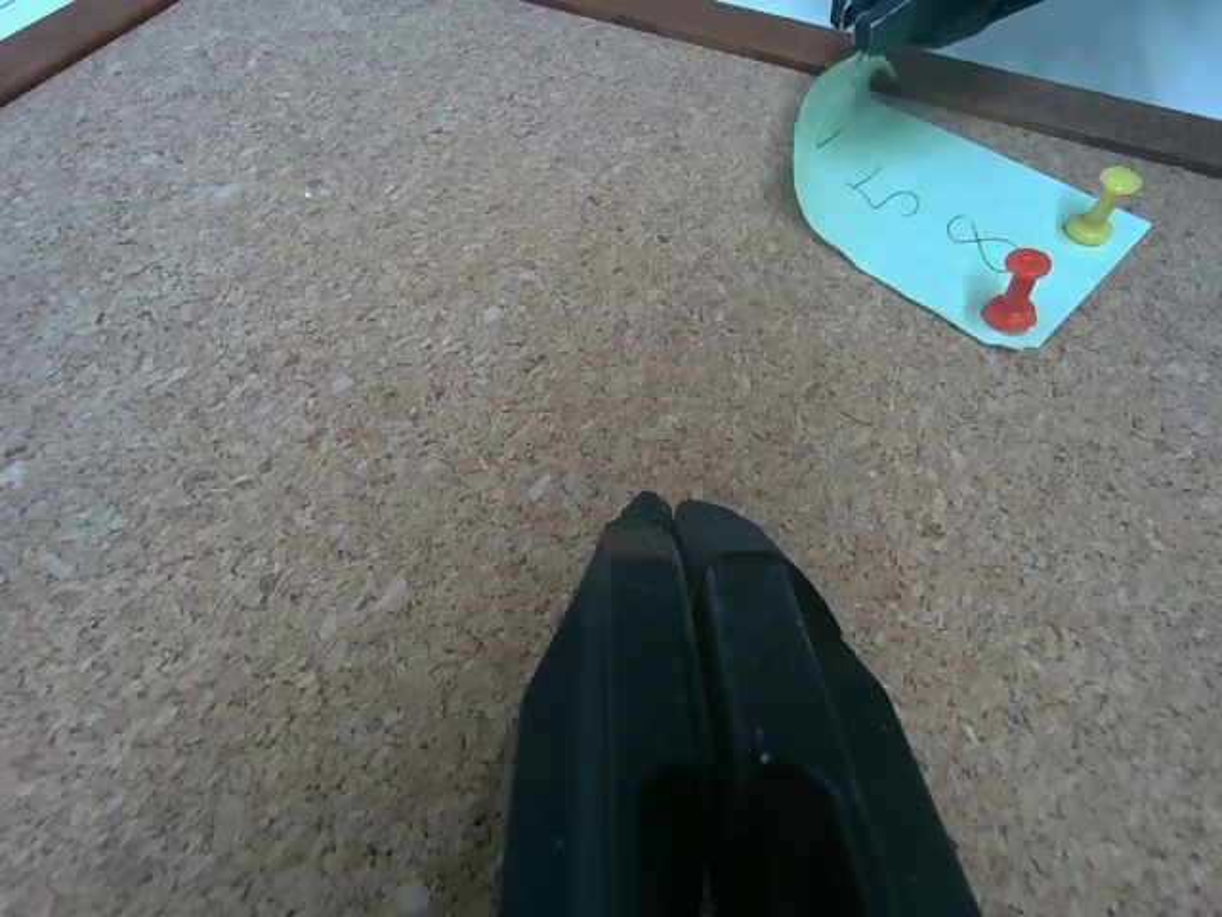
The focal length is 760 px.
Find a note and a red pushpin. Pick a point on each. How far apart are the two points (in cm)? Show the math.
Note: pixel (923, 205), depth ≈ 14.7 cm
Red pushpin: pixel (1012, 310), depth ≈ 12.8 cm
Difference in the image plane ≈ 2.6 cm
Depth difference = 14.7 − 12.8 = 1.9 cm
Total distance = √(difference in the image plane² + depth difference²) = √(2.6² + 1.9²) = 3.2 cm
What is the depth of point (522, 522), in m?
0.107
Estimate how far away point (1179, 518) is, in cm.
11.0
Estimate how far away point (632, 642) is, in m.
0.064
